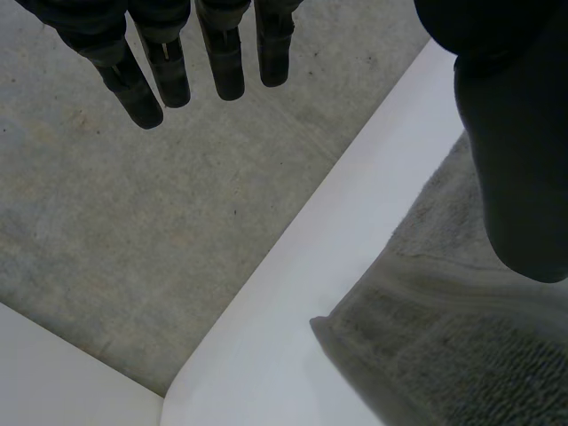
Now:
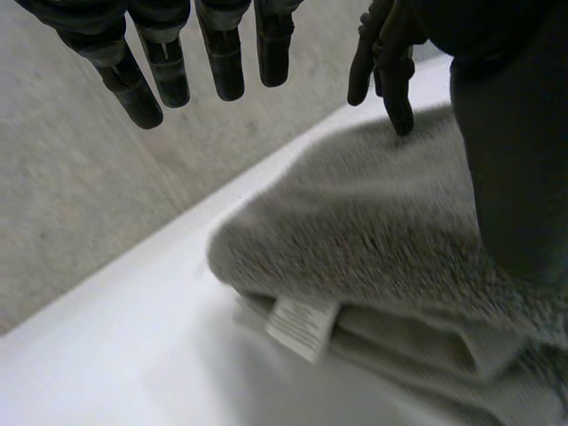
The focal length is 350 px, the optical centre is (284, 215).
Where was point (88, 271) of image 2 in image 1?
[276, 232]
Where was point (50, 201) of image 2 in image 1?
[232, 182]
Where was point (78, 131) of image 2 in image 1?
[234, 117]
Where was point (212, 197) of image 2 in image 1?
[358, 138]
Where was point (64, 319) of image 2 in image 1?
[286, 265]
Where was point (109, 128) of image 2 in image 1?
[256, 105]
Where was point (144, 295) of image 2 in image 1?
[360, 217]
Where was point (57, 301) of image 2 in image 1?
[262, 262]
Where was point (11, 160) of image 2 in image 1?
[196, 157]
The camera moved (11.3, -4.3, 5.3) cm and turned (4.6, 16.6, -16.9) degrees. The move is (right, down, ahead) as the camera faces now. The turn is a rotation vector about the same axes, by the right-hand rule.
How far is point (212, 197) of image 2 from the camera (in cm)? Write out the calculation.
Same point in image 1: (358, 138)
Lens distortion: small
With the camera's turn undone = (358, 138) rotated by (-4.6, -16.6, 16.9) degrees = (271, 178)
Disparity in x = 271 - 212 = 59 px
Pixels from centre = 271 - 284 = -13 px
Depth = (focal length × move right - pixels from centre × move ahead) / disparity = (350 × 11.3 - (-13) × 5.3) / 59 = (3955 - (-68.9)) / 59 = 4023.9 / 59 = 68.2 cm
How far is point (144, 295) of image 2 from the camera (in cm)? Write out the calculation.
Same point in image 1: (360, 217)
Lens distortion: small
With the camera's turn undone = (360, 217) rotated by (-4.6, -16.6, 16.9) degrees = (251, 252)
Disparity in x = 251 - 144 = 107 px
Pixels from centre = 251 - 284 = -33 px
Depth = (focal length × move right - pixels from centre × move ahead) / disparity = (350 × 11.3 - (-33) × 5.3) / 107 = (3955 - (-174.9)) / 107 = 4129.9 / 107 = 38.6 cm
